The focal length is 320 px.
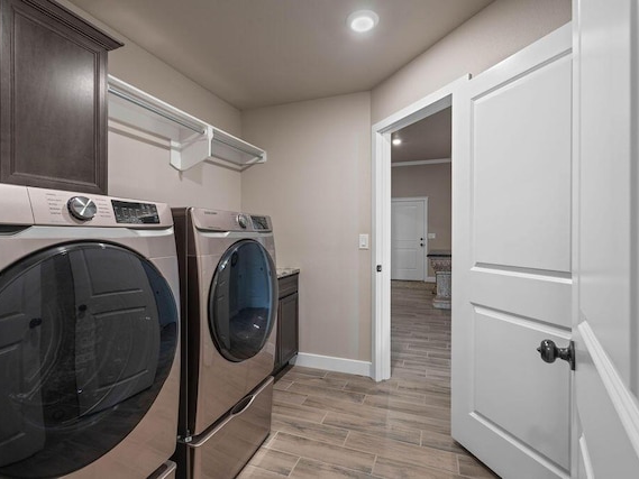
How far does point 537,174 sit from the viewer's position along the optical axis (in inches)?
53.5

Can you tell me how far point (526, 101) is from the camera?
4.58 feet

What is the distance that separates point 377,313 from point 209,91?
2375 millimetres

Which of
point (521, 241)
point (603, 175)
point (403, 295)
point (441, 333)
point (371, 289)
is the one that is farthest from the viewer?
point (403, 295)

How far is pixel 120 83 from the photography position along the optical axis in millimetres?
1563

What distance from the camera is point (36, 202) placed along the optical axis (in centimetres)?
79

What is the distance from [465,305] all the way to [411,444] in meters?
0.90

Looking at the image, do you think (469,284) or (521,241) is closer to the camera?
(521,241)

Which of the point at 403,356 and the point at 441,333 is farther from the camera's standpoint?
the point at 441,333

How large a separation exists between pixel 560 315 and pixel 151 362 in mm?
1551

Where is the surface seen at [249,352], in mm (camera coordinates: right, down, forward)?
(-368, 601, 1675)

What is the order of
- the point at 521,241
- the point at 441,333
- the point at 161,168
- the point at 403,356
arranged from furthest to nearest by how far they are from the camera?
the point at 441,333, the point at 403,356, the point at 161,168, the point at 521,241

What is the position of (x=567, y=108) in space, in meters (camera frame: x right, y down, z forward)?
(0.97, -0.51, 1.24)

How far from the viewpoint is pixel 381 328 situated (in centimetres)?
267

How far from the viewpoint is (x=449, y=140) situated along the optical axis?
541 cm

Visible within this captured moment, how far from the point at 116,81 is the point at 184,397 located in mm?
1511

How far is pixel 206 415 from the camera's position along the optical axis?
1.37 meters

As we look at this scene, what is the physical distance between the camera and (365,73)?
2.45 meters

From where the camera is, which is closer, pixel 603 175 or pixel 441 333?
pixel 603 175

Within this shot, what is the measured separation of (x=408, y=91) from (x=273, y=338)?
1939 mm

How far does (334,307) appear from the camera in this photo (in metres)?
2.91

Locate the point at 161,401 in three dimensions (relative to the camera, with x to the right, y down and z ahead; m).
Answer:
(-0.57, 0.58, 1.13)

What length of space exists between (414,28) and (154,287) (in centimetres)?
199
